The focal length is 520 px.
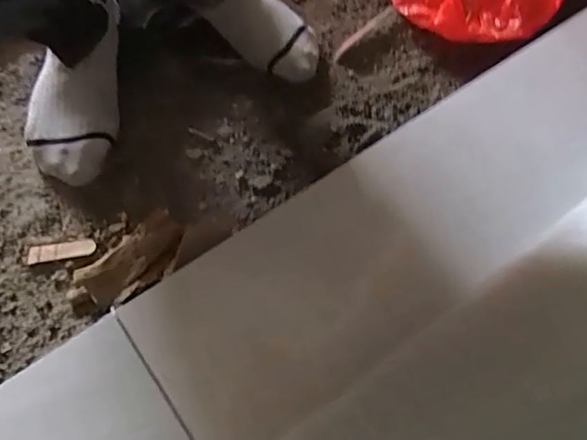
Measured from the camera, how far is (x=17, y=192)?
63.6cm

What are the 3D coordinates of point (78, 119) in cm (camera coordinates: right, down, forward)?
(-25.1, -11.9, 63.8)

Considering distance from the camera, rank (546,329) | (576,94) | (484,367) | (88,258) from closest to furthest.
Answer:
(546,329), (484,367), (88,258), (576,94)

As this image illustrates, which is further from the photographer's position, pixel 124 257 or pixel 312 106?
pixel 312 106

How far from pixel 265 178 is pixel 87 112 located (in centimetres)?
22.8

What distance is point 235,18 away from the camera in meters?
0.726

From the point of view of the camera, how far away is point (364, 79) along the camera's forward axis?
69.4cm

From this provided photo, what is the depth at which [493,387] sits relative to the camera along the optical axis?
44.2 cm

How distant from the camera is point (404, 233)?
516 mm

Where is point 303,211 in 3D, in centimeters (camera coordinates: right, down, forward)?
(1.3, -1.0, 57.4)

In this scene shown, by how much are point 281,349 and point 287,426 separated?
7.9cm

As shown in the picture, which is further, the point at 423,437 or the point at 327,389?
the point at 327,389

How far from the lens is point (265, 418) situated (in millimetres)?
540

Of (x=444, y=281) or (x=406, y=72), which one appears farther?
(x=406, y=72)

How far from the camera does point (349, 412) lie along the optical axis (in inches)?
20.56

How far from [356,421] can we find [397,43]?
51.6 cm

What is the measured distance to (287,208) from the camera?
58.2cm

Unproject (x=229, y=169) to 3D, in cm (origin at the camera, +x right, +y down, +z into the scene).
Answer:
(-7.6, -6.2, 64.4)

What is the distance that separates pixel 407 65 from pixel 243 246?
34.9cm

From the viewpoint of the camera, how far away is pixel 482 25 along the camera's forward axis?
2.433ft

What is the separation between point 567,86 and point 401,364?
0.438 meters

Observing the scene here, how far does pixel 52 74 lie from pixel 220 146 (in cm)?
21.6

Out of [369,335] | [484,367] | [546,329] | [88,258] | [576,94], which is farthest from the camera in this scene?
[576,94]
